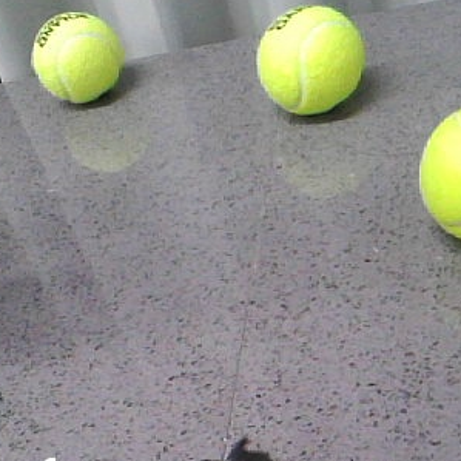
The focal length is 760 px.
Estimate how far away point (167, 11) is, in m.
0.631
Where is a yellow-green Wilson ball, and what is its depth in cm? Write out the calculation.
Position in the image: (310, 53)
Endpoints: (272, 98), (349, 20)
Span in pixels = √((349 - 272)² + (98 - 20)²) = 110 px
Physical span ≈ 6.5 cm
Distance = focal length · physical span / span in pixels = 760 · 6.5 / 110 = 44.9 cm
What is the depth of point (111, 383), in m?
0.357
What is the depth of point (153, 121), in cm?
55.0
